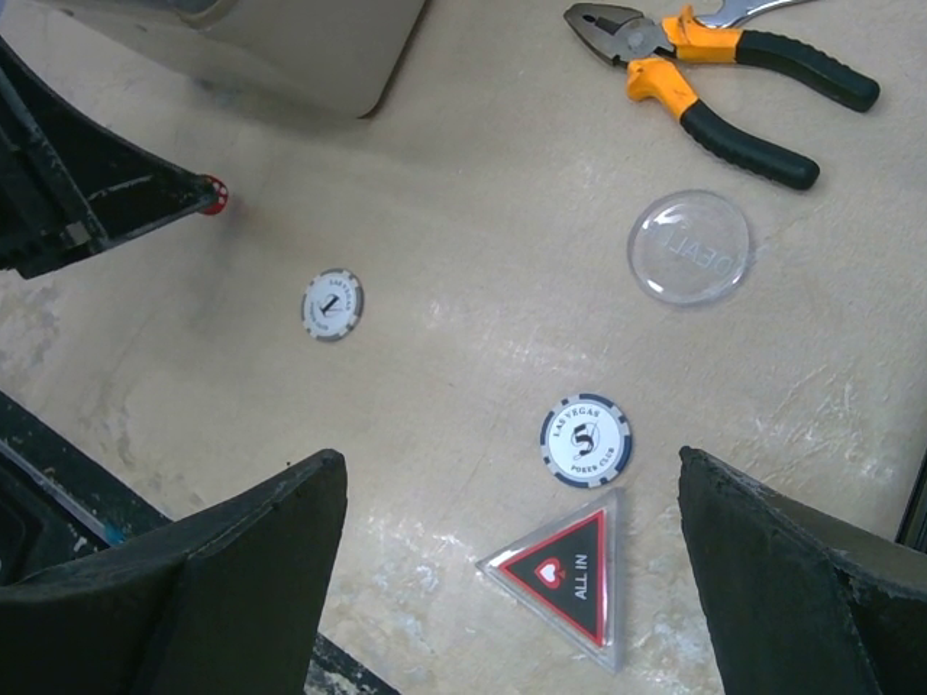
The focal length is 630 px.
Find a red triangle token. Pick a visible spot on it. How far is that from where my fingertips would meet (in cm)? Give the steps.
Where the fingertips would meet: pixel (509, 467), depth ≈ 14.8 cm
Red triangle token: pixel (554, 568), depth ≈ 25.7 cm
Forward = object depth − fingertip depth = 25.7 − 14.8 = 10.9 cm
Right of the fingertips ≈ 1.7 cm
Down from the fingertips ≈ 6.1 cm
Total distance = √(forward² + right² + down²) = √(10.9² + 1.7² + 6.1²) = 12.6 cm
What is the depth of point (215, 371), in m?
0.367
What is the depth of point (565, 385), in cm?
27.9
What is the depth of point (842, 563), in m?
0.078
